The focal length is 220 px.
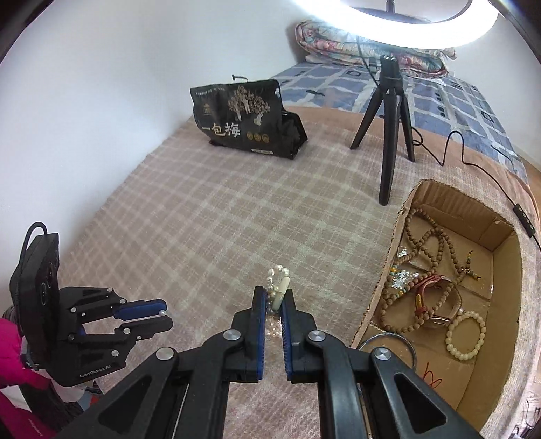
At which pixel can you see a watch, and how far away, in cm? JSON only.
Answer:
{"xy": [432, 302], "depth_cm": 17.4}

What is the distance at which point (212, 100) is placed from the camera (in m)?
0.368

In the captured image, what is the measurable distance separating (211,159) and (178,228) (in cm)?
17.6

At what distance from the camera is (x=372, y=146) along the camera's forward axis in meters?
0.352

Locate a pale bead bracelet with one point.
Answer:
(465,335)

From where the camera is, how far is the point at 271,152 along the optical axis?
37.8 centimetres

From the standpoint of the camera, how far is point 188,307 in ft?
0.794

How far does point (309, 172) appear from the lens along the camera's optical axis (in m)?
0.339

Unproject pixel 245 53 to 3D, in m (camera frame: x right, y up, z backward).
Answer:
(-0.096, 0.666, -0.667)

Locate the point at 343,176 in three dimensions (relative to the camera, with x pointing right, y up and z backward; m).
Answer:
(0.114, 0.069, -0.319)

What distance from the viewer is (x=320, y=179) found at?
324mm

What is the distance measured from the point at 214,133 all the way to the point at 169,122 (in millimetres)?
258

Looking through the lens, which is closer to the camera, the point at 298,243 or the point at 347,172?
the point at 298,243

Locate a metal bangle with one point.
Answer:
(390, 344)

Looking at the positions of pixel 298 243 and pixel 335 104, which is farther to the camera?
pixel 335 104

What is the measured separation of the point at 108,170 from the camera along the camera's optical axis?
453 mm

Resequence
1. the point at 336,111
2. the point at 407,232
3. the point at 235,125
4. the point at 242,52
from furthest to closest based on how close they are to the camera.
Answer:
the point at 242,52 → the point at 336,111 → the point at 235,125 → the point at 407,232

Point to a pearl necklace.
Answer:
[278, 291]

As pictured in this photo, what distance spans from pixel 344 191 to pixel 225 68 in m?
0.670

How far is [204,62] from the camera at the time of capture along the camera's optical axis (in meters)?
0.556

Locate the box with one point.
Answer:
[502, 239]

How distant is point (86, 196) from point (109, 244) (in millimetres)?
198
